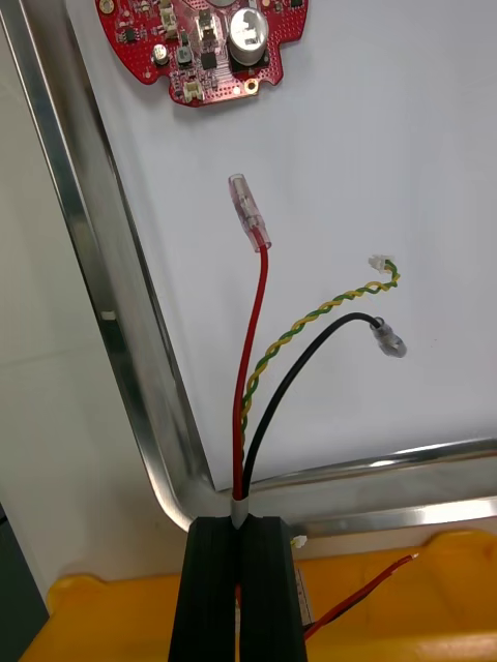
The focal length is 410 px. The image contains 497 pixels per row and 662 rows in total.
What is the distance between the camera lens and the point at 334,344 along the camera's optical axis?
0.697 ft

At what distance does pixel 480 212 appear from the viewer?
189mm

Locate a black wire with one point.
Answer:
(293, 372)

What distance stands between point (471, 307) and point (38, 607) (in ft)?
1.118

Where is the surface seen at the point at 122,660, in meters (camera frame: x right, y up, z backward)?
(-0.058, -0.165, -0.201)

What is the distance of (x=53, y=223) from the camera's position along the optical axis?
0.704 feet

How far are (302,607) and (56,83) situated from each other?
0.923ft

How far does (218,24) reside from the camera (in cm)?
17.5

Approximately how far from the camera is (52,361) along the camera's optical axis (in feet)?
0.776

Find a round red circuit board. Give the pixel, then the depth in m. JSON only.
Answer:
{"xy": [208, 48], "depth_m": 0.176}

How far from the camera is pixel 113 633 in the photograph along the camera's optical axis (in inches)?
8.80

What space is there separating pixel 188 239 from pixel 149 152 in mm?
45

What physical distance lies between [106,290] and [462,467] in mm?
198

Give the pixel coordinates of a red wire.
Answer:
(258,310)

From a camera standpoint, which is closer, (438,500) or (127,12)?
(127,12)

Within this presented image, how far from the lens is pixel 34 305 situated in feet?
0.748

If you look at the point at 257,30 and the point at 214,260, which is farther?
the point at 214,260

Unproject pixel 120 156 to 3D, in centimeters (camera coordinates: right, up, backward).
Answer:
(-5.8, 8.6, -20.0)

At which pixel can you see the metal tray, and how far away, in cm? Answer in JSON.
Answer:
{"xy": [92, 269], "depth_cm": 18.6}

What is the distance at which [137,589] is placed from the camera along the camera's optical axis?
25.9 cm
